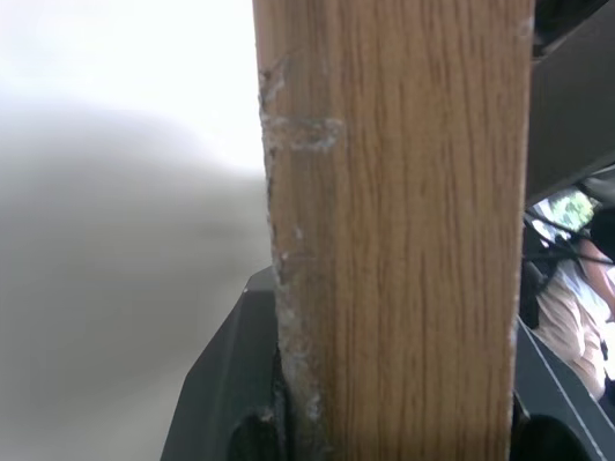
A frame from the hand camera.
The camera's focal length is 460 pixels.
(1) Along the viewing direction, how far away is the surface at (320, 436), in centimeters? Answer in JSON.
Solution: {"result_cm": 5.9}
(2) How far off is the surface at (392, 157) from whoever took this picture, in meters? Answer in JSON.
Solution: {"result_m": 0.057}
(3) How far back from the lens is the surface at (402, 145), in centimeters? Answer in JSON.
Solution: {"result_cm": 5.7}
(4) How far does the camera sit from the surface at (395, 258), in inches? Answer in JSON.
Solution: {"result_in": 2.3}
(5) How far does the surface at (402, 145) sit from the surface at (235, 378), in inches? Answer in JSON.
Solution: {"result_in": 1.5}
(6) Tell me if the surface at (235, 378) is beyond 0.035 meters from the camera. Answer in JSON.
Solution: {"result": true}
